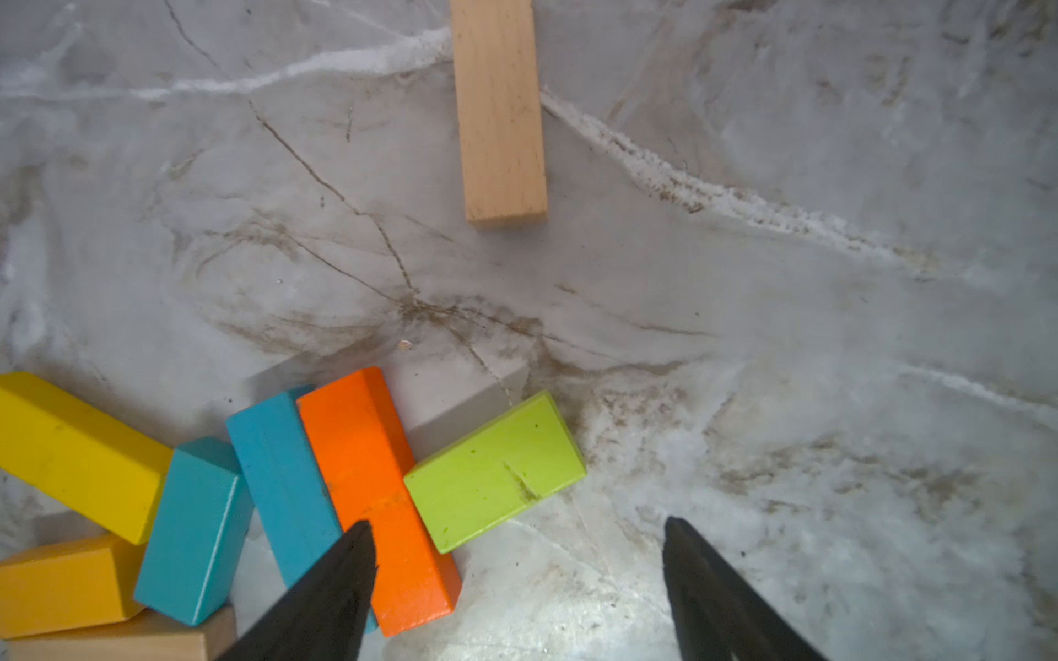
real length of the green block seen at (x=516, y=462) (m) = 0.061
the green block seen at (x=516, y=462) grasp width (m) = 0.031
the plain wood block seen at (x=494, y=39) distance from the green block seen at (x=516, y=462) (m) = 0.138
